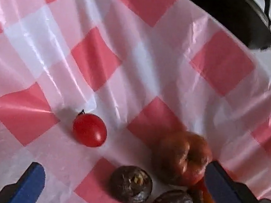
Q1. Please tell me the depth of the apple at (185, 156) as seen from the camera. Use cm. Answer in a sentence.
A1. From the viewpoint of this photo, the apple at (185, 156) is 18.6 centimetres away.

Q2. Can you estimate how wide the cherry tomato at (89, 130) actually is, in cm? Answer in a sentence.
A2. The true width of the cherry tomato at (89, 130) is 3.7 centimetres.

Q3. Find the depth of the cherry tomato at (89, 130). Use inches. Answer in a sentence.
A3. The estimated depth of the cherry tomato at (89, 130) from the camera is 7.2 inches.

